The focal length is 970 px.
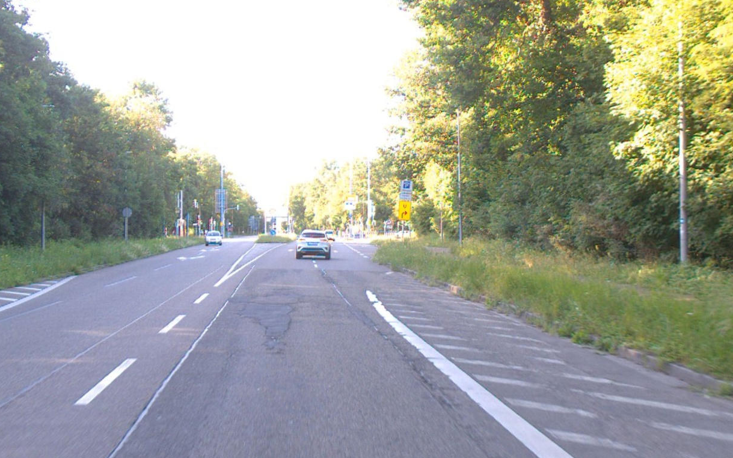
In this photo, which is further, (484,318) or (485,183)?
(485,183)

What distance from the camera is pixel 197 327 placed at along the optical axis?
15613mm

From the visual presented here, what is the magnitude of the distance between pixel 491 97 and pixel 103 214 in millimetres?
44397

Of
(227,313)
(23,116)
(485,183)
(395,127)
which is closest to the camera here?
(227,313)

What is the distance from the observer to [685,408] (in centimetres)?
927

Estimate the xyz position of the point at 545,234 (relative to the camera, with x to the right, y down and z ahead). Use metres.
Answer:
(7.08, 0.21, 38.94)

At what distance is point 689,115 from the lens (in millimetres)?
23793

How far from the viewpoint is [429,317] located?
18.4 meters

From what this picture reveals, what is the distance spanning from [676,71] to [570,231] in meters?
14.4

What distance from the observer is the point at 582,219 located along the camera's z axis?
3199 cm

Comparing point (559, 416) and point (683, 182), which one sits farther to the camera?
point (683, 182)

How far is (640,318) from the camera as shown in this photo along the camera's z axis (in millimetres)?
13643

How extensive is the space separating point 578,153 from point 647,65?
10.3 meters

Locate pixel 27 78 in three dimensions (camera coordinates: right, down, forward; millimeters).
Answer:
(-20178, -8533, 56934)

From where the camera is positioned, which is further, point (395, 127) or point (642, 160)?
point (395, 127)

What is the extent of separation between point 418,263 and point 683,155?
13.1 meters

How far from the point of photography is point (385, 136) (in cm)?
7004

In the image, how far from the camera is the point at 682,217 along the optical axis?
2536cm

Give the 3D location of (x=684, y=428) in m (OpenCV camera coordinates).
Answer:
(2.66, 1.59, 8.27)

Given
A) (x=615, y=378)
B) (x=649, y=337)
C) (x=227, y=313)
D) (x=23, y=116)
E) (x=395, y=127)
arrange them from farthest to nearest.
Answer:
1. (x=395, y=127)
2. (x=23, y=116)
3. (x=227, y=313)
4. (x=649, y=337)
5. (x=615, y=378)

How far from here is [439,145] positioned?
64.9 meters

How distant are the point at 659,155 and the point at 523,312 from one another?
820cm

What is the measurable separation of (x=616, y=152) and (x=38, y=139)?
35504 mm
